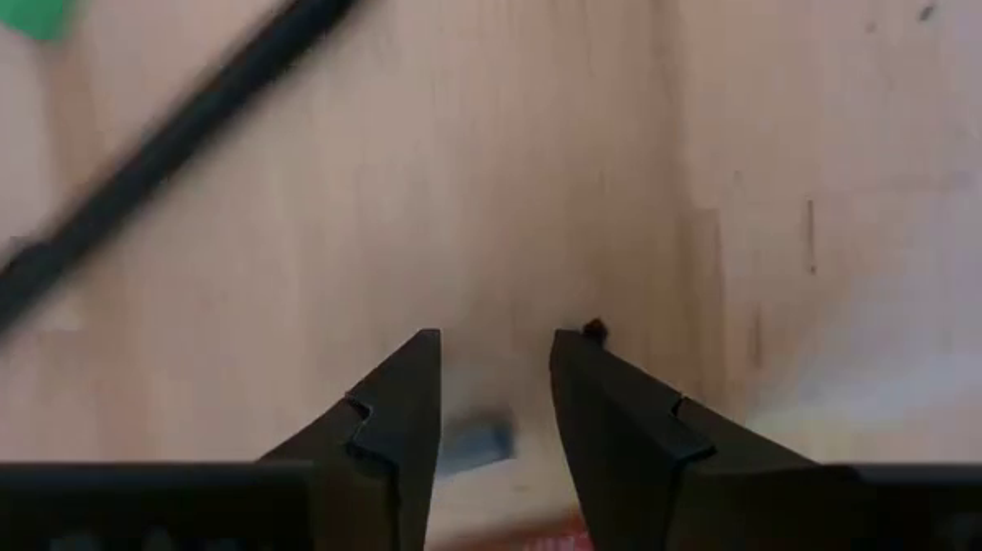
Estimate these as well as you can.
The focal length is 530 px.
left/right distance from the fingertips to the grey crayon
About 0.5 centimeters to the left.
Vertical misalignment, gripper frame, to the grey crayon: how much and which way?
Jog 1.7 centimeters down.
